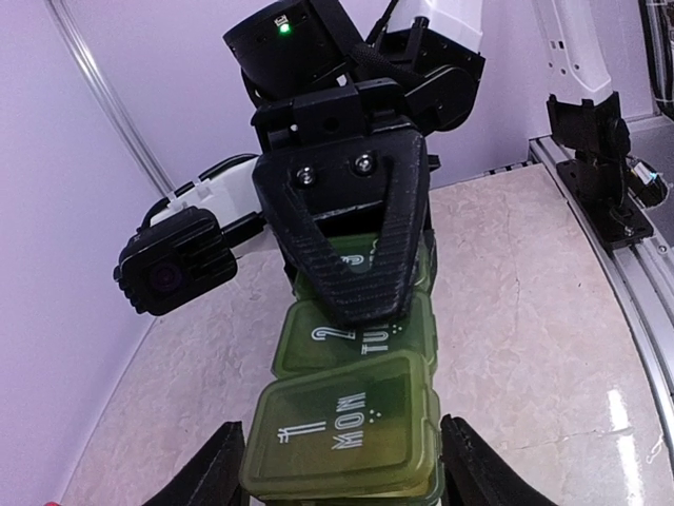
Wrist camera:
> Which one's nearer, point (635, 250) or the pillbox at (342, 432)? Reply in plain English.
I'd say the pillbox at (342, 432).
> Which one's nearer, point (623, 477) or point (28, 232)? Reply in plain English.
I'd say point (623, 477).
> Which one's nearer, point (575, 254) or point (653, 354)? Reply in plain English.
I'd say point (653, 354).
> Which one's nearer, point (581, 347) or point (162, 96)? Reply in plain English.
I'd say point (581, 347).
